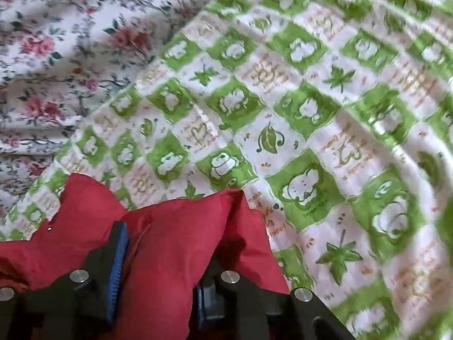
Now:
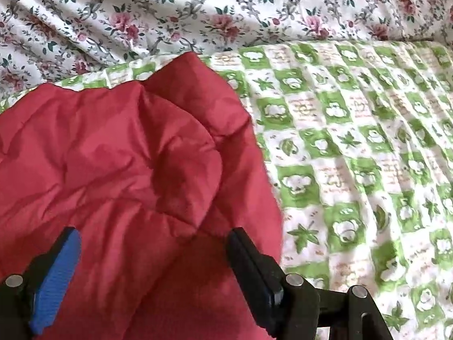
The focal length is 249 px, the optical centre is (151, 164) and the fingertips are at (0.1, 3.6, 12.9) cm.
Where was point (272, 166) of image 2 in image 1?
[261, 183]
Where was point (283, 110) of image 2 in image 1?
[240, 94]
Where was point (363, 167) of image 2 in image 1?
[375, 105]
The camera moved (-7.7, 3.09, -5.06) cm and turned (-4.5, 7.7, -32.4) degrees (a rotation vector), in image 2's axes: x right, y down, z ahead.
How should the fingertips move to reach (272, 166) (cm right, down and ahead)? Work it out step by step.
Same point in image 1: (261, 183)
Lens distortion: too large to triangulate
Depth ≈ 22.3 cm
Right of the camera ≈ 11.8 cm
Down from the camera ≈ 0.2 cm
From the fingertips = (right, down, depth) - fingertips = (11.8, 0.2, 22.3) - (0.1, 3.6, 12.9) = (11.7, -3.4, 9.4) cm
Between the fingers? no
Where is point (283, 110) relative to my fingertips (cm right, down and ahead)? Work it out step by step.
Same point in image 1: (240, 94)
Lens distortion: too large to triangulate
Depth ≈ 25.4 cm
Right of the camera ≈ 15.2 cm
Down from the camera ≈ -6.2 cm
From the fingertips = (right, down, depth) - fingertips = (15.2, -6.2, 25.4) - (0.1, 3.6, 12.9) = (15.1, -9.8, 12.5) cm
Between the fingers? no
